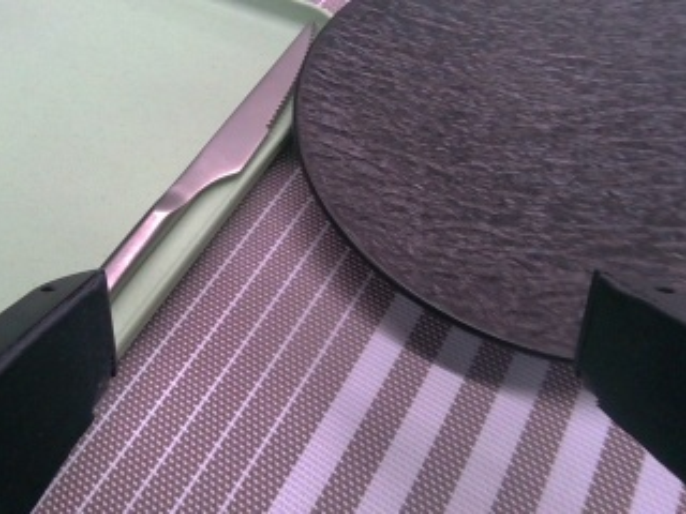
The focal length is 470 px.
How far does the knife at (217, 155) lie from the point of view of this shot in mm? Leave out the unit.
199
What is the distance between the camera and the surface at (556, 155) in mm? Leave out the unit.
198
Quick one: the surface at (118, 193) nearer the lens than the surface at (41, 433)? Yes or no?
no
